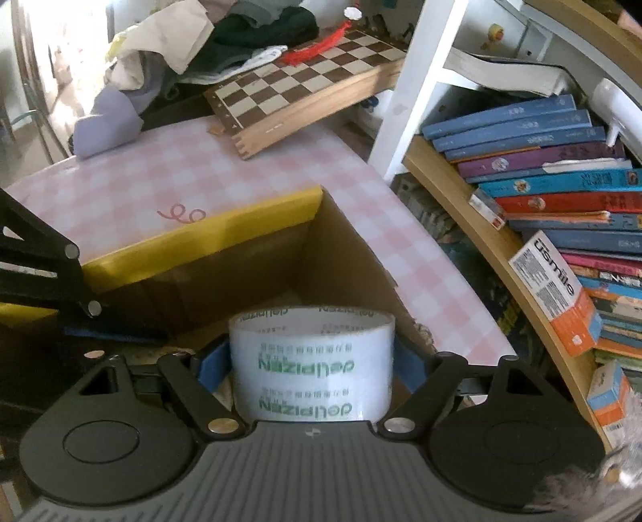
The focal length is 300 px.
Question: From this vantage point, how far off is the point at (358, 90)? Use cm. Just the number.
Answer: 34.0

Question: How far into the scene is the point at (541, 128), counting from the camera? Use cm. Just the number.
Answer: 23.7

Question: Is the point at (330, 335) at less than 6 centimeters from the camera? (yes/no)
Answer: No.

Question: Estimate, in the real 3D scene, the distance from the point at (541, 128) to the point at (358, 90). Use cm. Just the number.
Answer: 23.7

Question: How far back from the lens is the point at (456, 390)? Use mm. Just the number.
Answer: 77

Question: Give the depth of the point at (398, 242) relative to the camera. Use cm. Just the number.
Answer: 32.1

